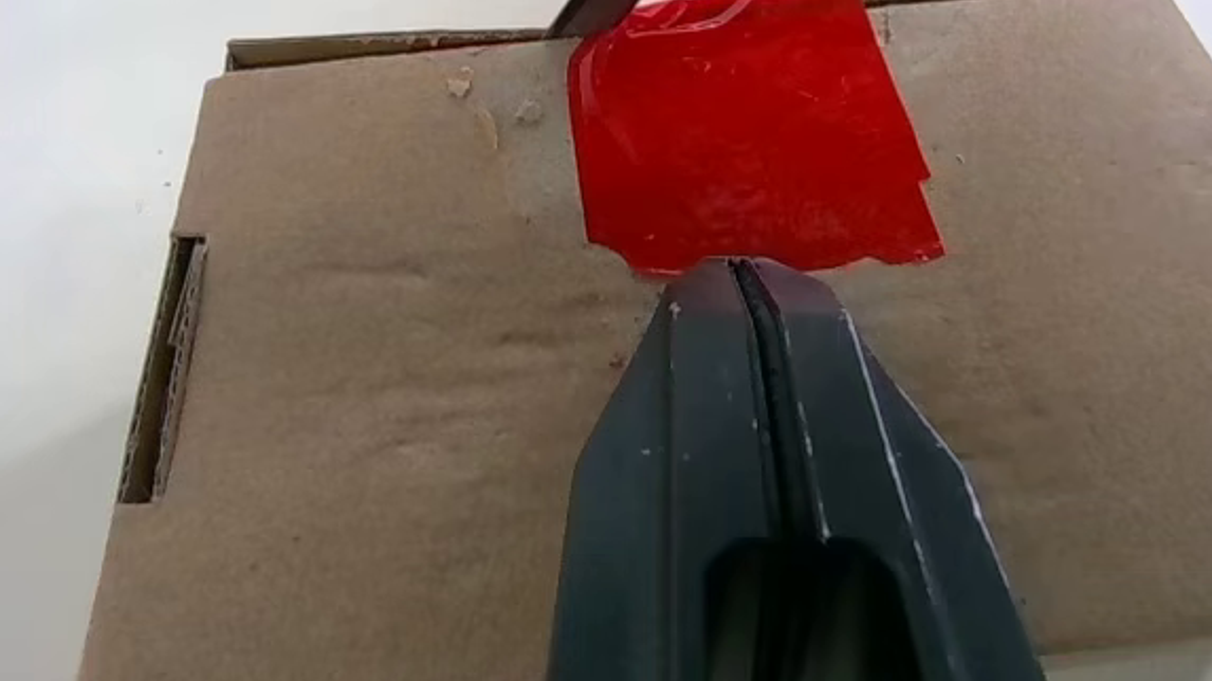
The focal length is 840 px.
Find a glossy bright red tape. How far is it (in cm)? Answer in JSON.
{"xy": [745, 127], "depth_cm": 11.4}
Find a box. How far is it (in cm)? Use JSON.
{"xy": [392, 339], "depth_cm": 10.0}
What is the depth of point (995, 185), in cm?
10.9
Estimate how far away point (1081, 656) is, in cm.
8.4
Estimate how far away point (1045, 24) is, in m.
0.123
